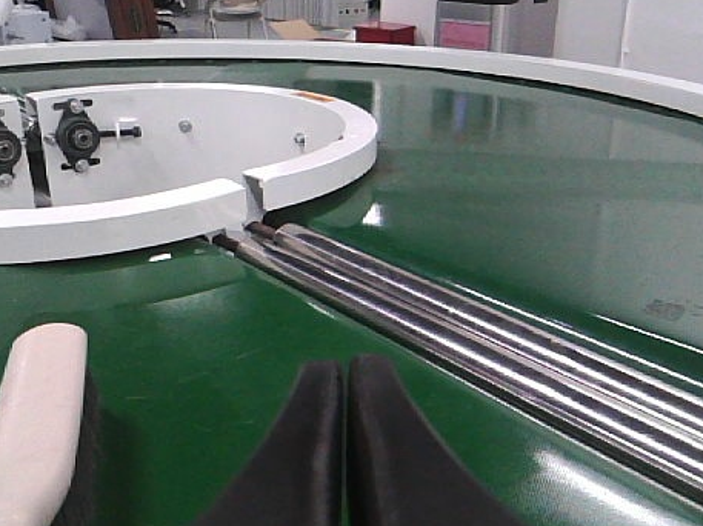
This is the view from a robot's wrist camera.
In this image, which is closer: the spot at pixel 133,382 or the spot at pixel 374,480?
The spot at pixel 374,480
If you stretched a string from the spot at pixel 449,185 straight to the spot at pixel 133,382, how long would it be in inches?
18.1 inches
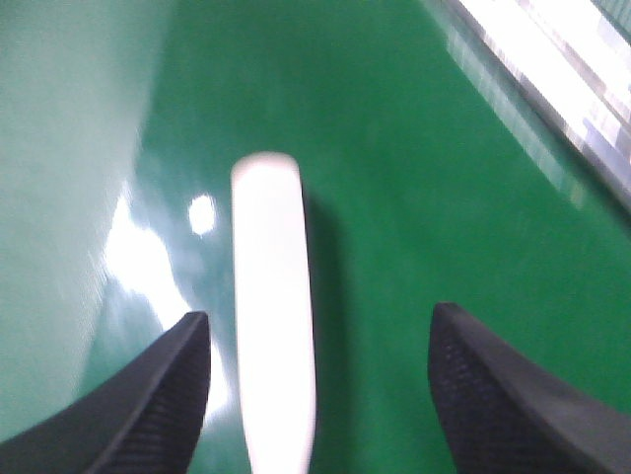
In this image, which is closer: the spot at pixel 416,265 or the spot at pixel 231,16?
The spot at pixel 416,265
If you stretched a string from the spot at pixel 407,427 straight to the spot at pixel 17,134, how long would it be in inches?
12.8 inches
